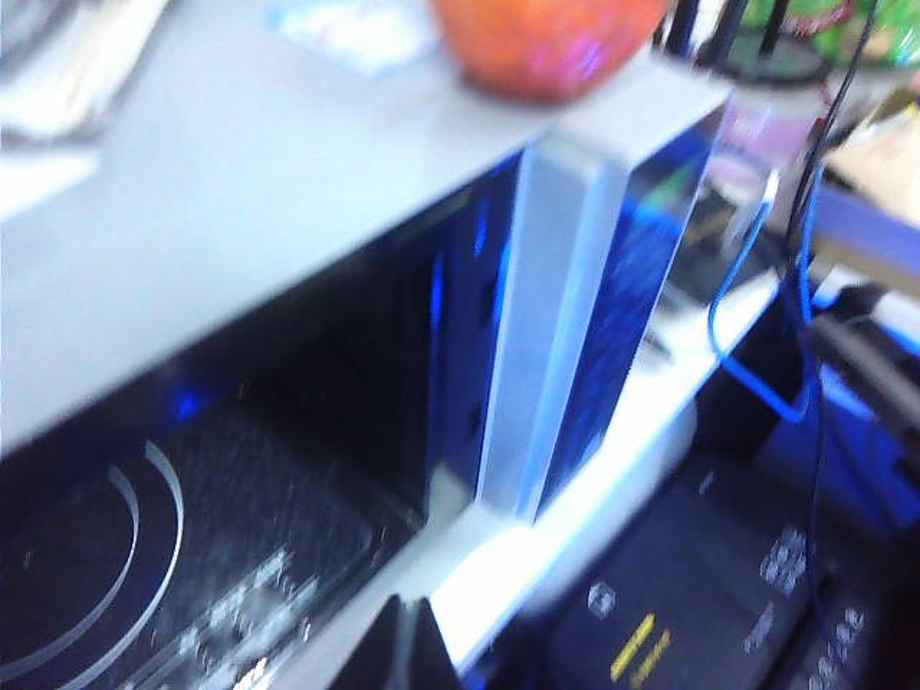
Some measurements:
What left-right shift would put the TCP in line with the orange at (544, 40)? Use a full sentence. The horizontal offset in the image from the tool tip to the orange at (544, 40) is 2.8 centimetres to the right.
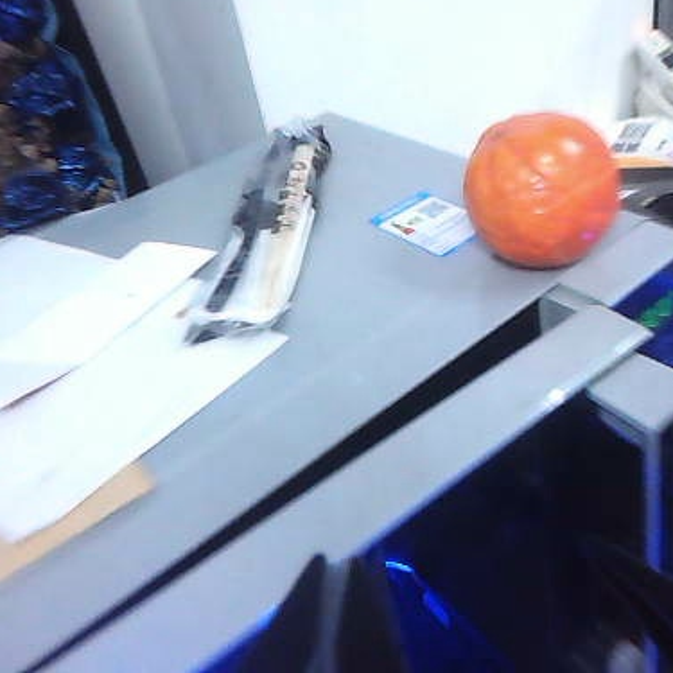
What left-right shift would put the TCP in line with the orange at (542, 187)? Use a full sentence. The horizontal offset in the image from the tool tip to the orange at (542, 187) is 6.4 centimetres to the right.
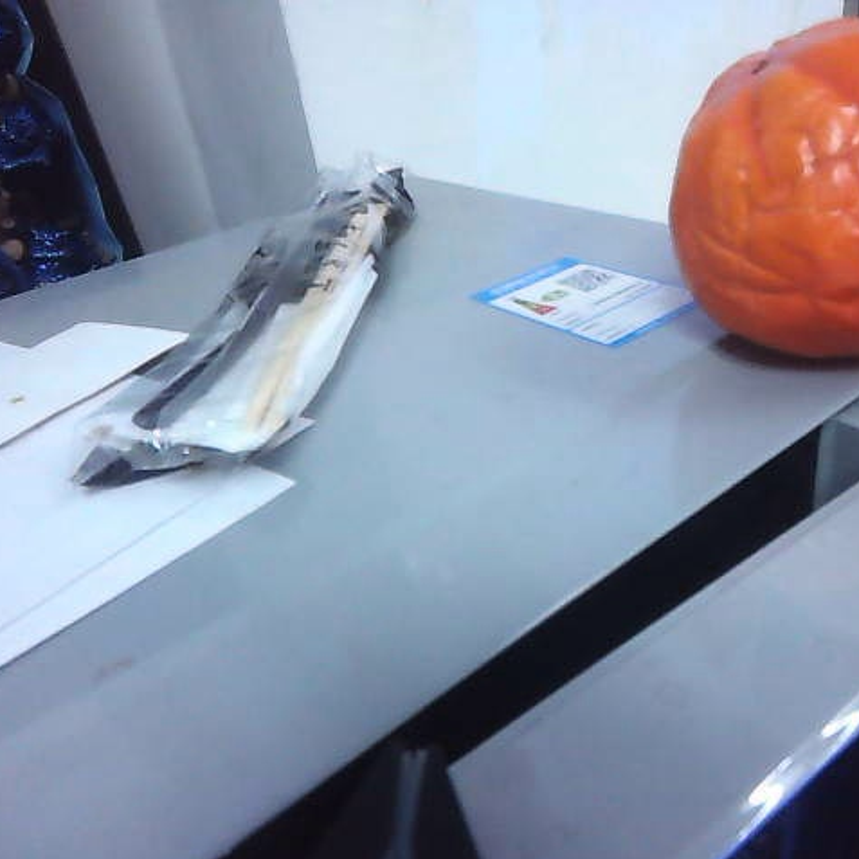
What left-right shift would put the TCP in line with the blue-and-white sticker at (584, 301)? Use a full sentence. The horizontal offset in the image from the tool tip to the blue-and-white sticker at (584, 301) is 3.6 centimetres to the right.
